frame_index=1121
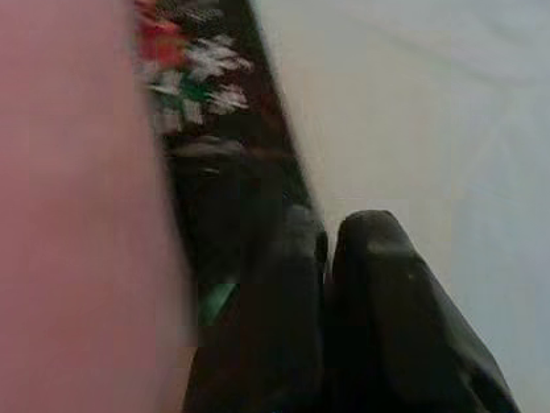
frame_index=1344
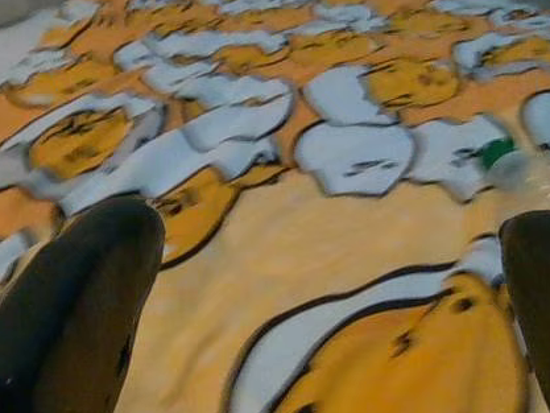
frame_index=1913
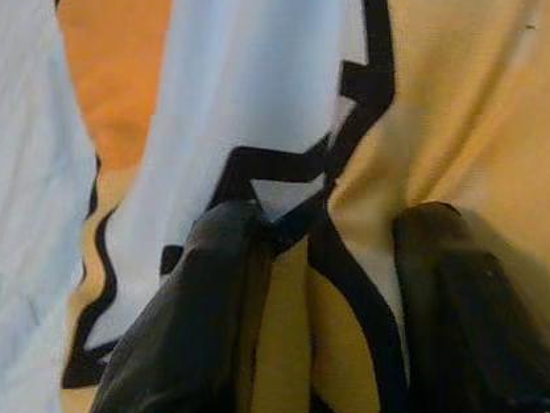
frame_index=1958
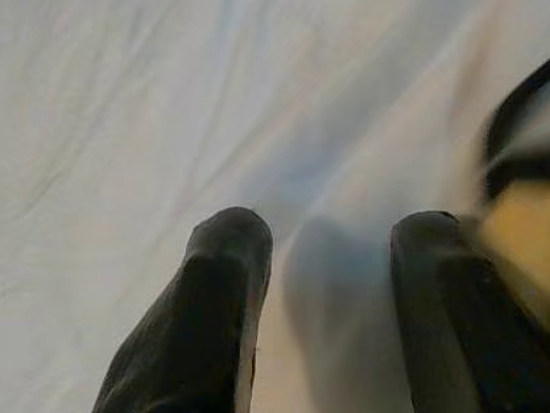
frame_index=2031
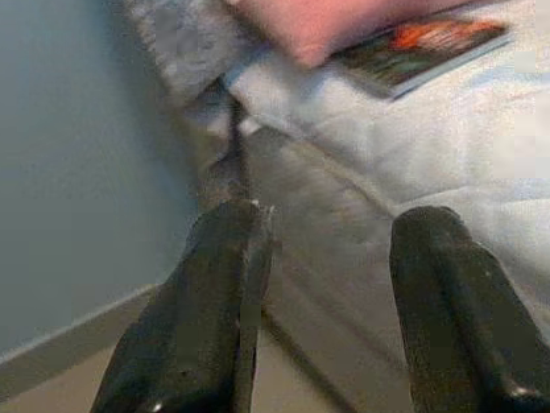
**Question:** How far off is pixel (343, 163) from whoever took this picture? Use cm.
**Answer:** 57.2 centimetres.

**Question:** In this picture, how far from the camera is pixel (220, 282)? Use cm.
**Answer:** 7.1 centimetres.

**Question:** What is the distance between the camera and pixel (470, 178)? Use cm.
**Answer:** 45.8 centimetres.

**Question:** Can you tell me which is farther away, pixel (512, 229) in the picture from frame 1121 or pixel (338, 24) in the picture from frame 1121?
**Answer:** Pixel (338, 24) in the picture from frame 1121.

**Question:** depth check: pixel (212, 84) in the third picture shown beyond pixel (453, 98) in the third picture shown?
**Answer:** Yes.

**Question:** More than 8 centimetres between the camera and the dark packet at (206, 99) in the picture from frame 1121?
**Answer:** Yes.

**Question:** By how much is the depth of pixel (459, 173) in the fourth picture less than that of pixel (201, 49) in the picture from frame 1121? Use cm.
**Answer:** 4.8 centimetres.

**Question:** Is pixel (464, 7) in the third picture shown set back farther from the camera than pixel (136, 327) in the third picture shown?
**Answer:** Yes.

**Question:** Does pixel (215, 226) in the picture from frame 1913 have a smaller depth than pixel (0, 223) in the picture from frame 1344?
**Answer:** Yes.

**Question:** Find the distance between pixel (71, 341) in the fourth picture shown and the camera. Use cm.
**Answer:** 16.0 centimetres.

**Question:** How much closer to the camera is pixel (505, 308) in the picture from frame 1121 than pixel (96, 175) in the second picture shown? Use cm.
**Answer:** 29.1 centimetres.

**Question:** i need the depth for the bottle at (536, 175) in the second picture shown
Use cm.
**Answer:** 37.4 centimetres.

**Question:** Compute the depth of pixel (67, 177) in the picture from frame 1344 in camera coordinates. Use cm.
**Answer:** 43.5 centimetres.

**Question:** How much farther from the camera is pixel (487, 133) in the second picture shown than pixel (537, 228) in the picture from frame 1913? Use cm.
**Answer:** 34.6 centimetres.

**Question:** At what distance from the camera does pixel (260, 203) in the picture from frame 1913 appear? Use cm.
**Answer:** 10.4 centimetres.

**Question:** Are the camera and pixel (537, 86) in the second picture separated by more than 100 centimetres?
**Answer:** No.

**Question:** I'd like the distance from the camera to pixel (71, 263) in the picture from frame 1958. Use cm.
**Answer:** 16.8 centimetres.

